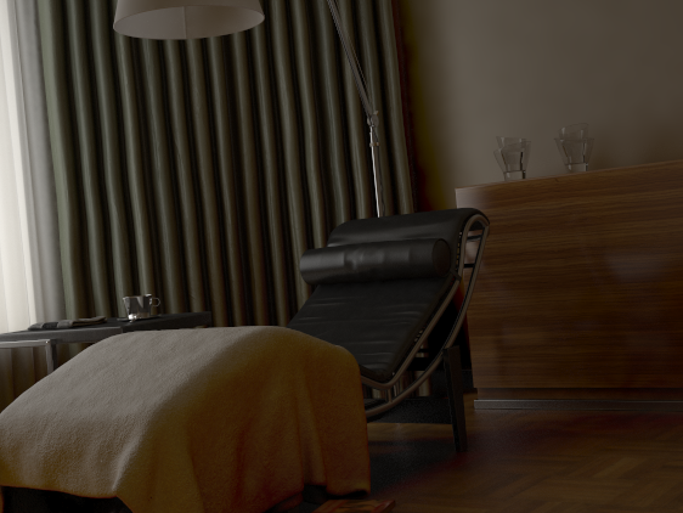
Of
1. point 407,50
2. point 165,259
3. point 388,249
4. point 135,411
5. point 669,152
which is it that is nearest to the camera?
point 135,411

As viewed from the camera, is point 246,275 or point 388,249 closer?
point 388,249

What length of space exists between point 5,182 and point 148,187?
583mm

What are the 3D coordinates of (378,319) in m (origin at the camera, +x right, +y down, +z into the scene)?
(0.12, 0.21, 3.53)

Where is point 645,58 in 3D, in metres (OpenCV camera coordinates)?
(1.22, -0.79, 4.28)

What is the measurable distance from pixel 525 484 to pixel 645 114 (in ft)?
6.31

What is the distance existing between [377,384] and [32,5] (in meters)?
2.43

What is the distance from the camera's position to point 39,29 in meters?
4.56

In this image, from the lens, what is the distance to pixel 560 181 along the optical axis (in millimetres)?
4054

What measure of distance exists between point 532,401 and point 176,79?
78.1 inches

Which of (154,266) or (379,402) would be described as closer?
(379,402)

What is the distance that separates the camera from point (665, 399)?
390 cm

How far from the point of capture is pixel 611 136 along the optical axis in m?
4.38

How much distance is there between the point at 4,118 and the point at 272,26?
1.20 m

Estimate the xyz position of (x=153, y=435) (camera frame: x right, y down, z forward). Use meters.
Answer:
(-0.42, 0.40, 2.43)

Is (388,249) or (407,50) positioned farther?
(407,50)

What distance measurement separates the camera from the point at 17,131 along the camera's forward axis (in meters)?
4.45

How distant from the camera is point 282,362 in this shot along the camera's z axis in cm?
278

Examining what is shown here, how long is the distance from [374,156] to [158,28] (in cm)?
113

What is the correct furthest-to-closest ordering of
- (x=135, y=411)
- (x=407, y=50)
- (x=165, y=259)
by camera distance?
1. (x=407, y=50)
2. (x=165, y=259)
3. (x=135, y=411)

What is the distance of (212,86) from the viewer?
4613mm

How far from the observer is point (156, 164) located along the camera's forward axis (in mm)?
4530

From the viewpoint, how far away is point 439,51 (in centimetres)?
483
